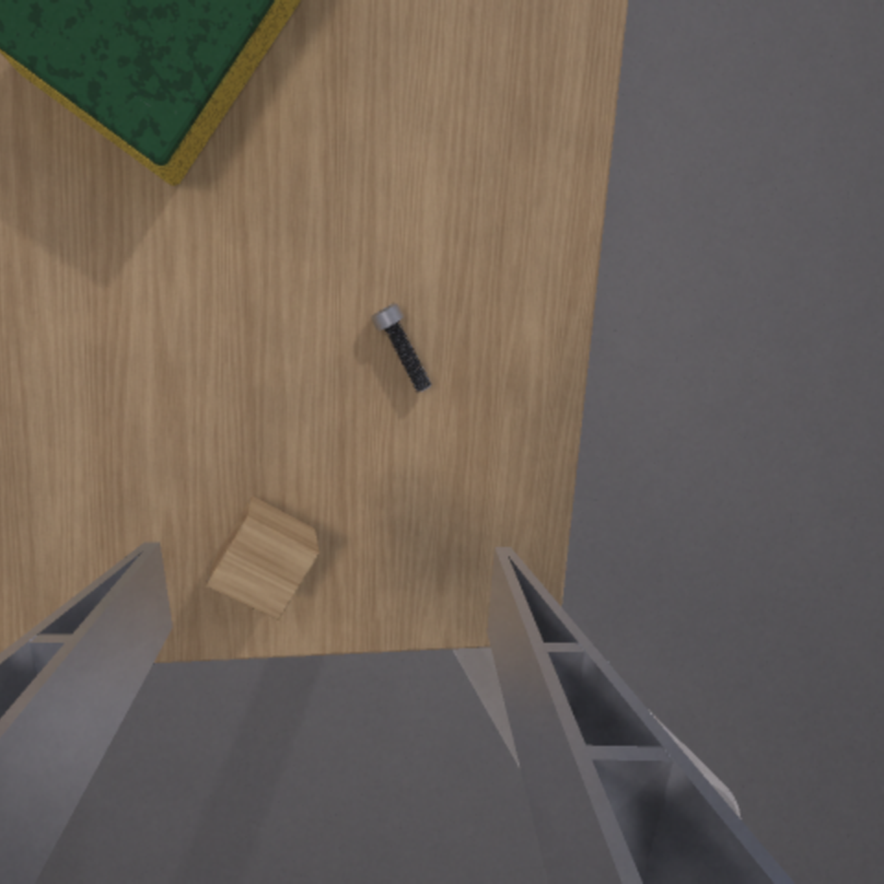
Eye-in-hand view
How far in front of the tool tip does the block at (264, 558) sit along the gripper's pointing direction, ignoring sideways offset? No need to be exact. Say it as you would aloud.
Four inches

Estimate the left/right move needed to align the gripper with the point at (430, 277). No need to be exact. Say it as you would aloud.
One inch right

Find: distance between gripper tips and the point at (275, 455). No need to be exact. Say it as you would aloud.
Six inches

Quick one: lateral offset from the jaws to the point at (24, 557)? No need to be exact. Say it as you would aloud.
Five inches left

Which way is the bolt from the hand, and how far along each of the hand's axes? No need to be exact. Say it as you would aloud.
One inch right, one inch up, six inches forward

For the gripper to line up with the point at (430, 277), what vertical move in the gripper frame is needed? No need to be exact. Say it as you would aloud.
Two inches up

